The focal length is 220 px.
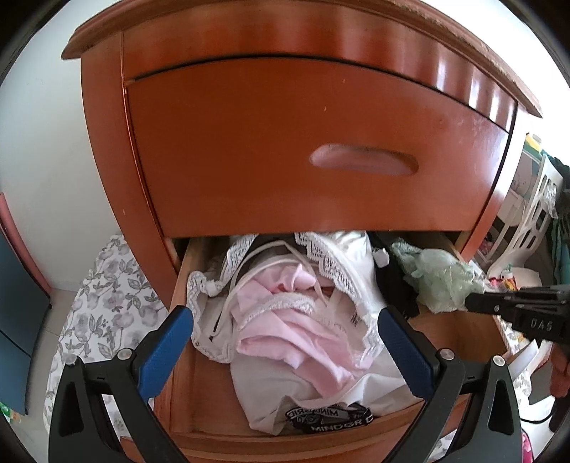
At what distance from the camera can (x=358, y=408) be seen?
0.122 metres

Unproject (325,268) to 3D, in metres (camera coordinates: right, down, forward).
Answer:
(0.035, 0.020, 0.183)

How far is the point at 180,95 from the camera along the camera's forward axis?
113 mm

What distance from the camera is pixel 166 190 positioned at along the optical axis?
0.163 m

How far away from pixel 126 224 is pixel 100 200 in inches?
23.77

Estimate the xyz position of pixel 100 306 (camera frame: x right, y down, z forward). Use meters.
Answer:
(-0.482, 0.163, 0.407)

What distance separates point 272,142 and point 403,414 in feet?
0.867

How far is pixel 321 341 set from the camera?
158 mm

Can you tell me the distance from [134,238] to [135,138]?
0.105 metres

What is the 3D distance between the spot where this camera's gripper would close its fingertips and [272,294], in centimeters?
4.3

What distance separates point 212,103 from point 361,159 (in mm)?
121

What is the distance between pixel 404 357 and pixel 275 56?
7.32 inches

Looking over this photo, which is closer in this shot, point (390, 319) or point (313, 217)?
point (390, 319)

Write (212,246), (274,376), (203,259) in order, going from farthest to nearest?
(212,246) > (203,259) > (274,376)

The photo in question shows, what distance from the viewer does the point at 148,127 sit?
0.123 metres

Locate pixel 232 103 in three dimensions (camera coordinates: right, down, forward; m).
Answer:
(-0.035, -0.096, 0.123)

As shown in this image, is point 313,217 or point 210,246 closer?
point 313,217

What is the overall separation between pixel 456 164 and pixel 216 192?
9.14 inches

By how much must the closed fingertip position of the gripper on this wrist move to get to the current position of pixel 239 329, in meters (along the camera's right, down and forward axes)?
(-0.034, 0.031, 0.027)

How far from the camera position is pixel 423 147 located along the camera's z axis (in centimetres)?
15.0

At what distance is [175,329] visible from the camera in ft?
0.294

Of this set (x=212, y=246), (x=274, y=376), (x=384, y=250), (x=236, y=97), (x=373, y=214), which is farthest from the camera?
(x=212, y=246)

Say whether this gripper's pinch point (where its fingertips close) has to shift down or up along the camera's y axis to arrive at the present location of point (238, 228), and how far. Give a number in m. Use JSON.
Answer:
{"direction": "up", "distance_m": 0.049}

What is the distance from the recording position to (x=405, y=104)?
0.125 meters

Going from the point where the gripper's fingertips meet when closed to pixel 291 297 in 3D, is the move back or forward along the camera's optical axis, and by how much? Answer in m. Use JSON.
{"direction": "forward", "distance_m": 0.031}

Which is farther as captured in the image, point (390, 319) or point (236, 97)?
point (236, 97)

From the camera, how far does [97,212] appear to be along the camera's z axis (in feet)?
1.833
